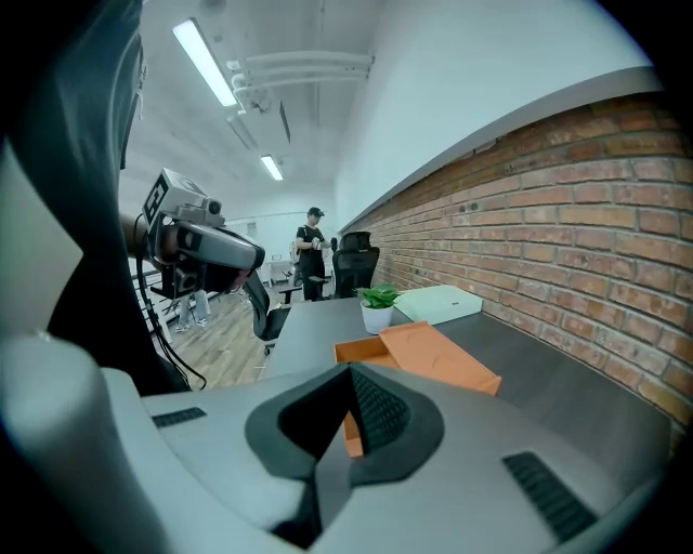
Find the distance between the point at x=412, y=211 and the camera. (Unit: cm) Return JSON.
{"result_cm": 108}

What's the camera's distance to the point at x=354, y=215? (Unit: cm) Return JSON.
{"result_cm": 229}

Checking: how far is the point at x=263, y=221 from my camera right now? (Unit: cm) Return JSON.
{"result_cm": 440}

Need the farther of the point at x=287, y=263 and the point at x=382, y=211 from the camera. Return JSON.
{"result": "point at x=287, y=263"}

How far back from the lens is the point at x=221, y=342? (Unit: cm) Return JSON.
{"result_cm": 177}

